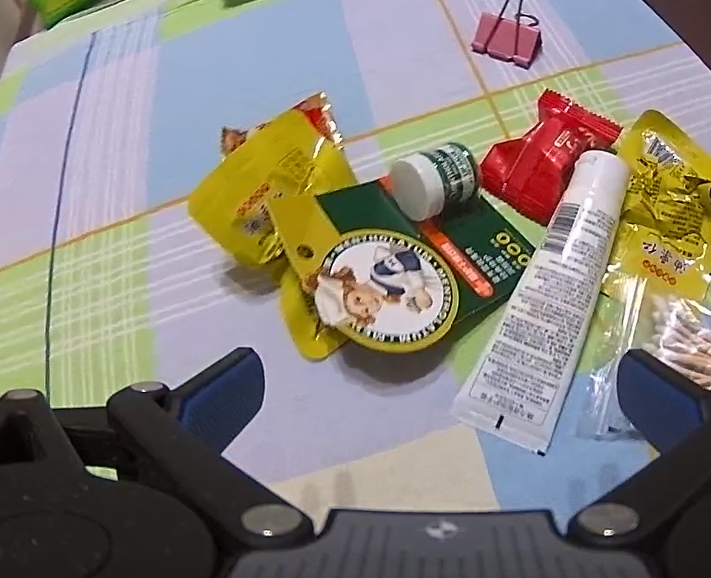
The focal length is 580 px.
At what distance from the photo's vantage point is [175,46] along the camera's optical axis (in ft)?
1.306

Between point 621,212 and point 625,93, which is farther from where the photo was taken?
point 625,93

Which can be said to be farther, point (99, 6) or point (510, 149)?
point (99, 6)

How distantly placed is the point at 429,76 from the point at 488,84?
1.48 inches

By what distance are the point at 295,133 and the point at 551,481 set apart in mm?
207

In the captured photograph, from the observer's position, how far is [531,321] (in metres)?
0.242

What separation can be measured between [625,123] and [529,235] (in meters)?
0.098

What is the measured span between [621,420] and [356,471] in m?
0.115

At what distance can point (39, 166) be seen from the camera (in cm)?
37.0

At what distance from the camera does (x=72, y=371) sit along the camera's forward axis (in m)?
0.291

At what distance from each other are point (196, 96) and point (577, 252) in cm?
26.9

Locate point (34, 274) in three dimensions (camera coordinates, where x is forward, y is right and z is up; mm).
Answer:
(326, -206, 3)

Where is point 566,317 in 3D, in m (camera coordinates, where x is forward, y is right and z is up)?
(0.237, 0.090, -0.014)

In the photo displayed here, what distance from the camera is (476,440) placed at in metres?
0.239

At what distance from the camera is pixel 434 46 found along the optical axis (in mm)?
348

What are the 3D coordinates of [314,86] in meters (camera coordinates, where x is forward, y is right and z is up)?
(0.350, -0.029, 0.128)

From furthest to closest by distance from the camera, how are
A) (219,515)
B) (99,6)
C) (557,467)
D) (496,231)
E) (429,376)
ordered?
(99,6) > (496,231) > (429,376) > (557,467) > (219,515)

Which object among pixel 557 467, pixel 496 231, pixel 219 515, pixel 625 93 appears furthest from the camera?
pixel 625 93

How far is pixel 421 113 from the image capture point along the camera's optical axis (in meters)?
0.324

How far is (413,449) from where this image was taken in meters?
0.243

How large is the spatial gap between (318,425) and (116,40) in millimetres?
361

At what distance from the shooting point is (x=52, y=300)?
1.031 feet

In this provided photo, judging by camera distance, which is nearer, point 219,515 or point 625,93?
point 219,515
